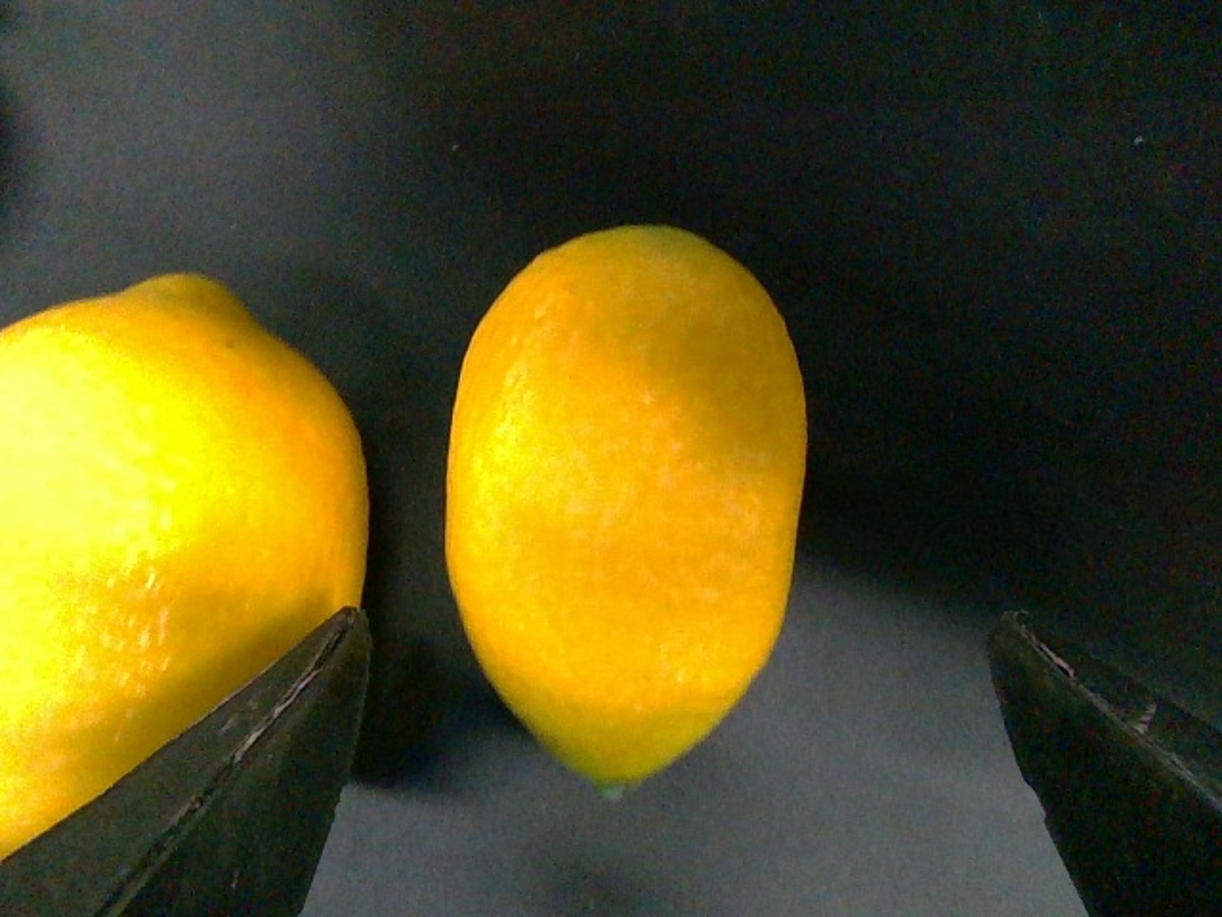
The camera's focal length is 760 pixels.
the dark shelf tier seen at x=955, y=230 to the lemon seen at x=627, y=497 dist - 3.8 inches
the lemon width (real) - 1.9 inches
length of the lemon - 3.1 inches
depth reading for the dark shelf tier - 5.7 inches
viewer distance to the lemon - 3.7 inches
